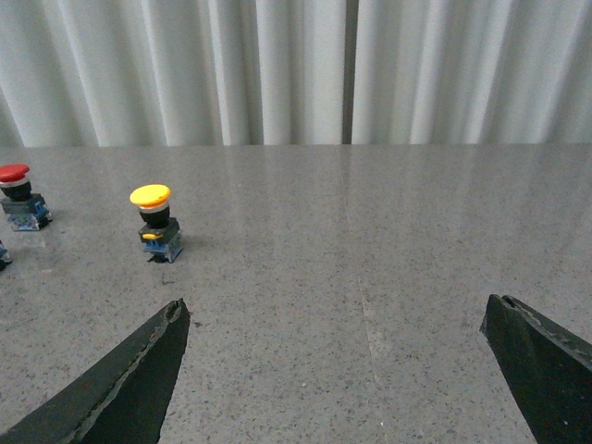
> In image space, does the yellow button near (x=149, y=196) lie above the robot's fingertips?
Yes.
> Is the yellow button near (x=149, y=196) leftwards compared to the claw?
Yes.
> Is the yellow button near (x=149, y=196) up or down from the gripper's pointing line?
Down.
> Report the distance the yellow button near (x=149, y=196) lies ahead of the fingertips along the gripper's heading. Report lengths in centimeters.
24.6 cm.
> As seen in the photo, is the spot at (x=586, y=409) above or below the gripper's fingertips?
Below.
